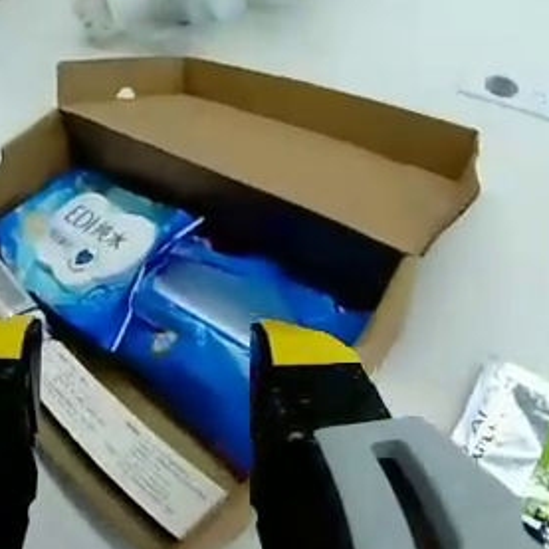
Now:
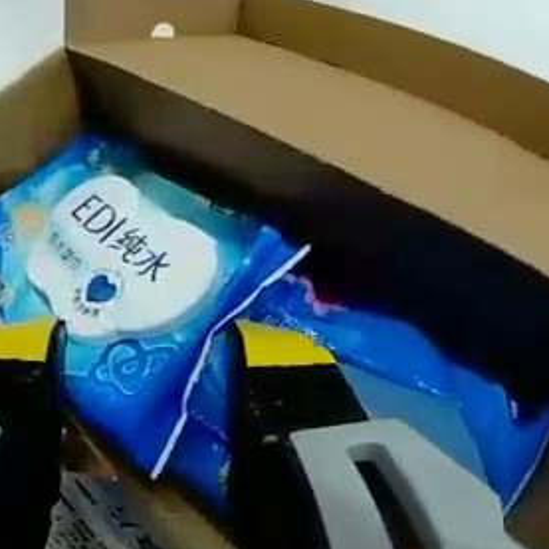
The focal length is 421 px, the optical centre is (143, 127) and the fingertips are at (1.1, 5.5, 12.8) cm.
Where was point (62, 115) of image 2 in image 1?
[57, 155]
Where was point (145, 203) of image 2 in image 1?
[112, 207]
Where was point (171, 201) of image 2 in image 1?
[128, 204]
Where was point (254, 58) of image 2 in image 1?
[190, 110]
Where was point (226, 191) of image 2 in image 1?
[161, 194]
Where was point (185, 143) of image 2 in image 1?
[138, 170]
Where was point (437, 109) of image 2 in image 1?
[324, 139]
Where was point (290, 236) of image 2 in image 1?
[194, 213]
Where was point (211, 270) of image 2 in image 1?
[151, 240]
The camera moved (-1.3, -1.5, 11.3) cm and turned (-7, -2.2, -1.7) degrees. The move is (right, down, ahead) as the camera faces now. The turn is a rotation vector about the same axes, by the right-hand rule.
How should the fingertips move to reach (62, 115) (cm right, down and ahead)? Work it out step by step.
Match in image 1: (57, 155)
Lens distortion: too large to triangulate
Estimated depth ≈ 24.3 cm
Right of the camera = (x − centre x) × depth ÷ focal length = (62 − 143) × 24.3 ÷ 421 = -4.7 cm
Down from the camera = (y − centre y) × depth ÷ focal length = (115 − 127) × 24.3 ÷ 421 = -0.7 cm
Offset = (right, down, depth) − fingertips = (-4.7, -0.7, 24.3) − (1.1, 5.5, 12.8) = (-5.8, -6.2, 11.5) cm
Would the fingertips close on that exact spot? no
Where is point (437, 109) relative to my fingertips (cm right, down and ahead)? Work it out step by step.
Match in image 1: (324, 139)
Lens distortion: too large to triangulate
Estimated depth ≈ 19.6 cm
Right of the camera ≈ 16.6 cm
Down from the camera ≈ -1.0 cm
Offset = (right, down, depth) − fingertips = (16.6, -1.0, 19.6) − (1.1, 5.5, 12.8) = (15.5, -6.5, 6.8) cm
Would the fingertips close on that exact spot? no
